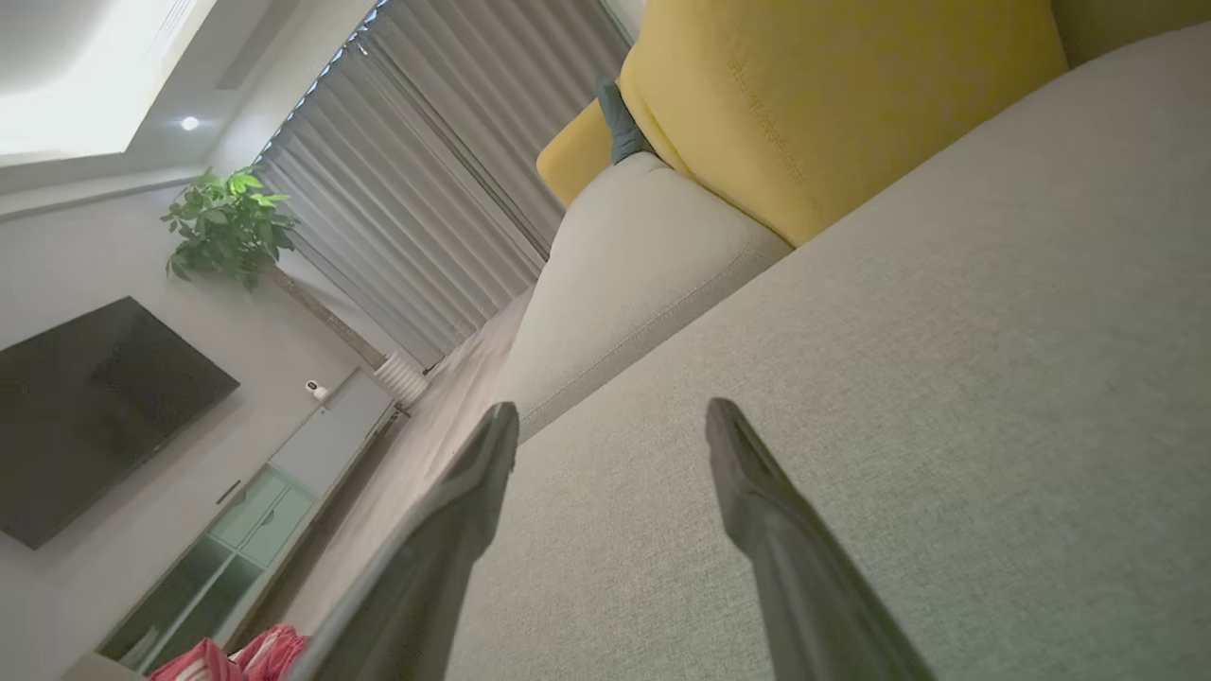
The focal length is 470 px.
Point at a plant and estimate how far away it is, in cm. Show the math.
Pixel: (228, 222)
Opposite edges: (180, 278), (268, 188)
Size in the image = √((268 - 180)² + (278 - 188)²) = 126 px
Actual size ≈ 81.8 cm
Distance = focal length · actual size / size in the image = 470 · 81.8 / 126 = 305.1 cm
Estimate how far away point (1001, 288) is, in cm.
23.0
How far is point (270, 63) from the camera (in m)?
3.197
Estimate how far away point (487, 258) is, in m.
3.875
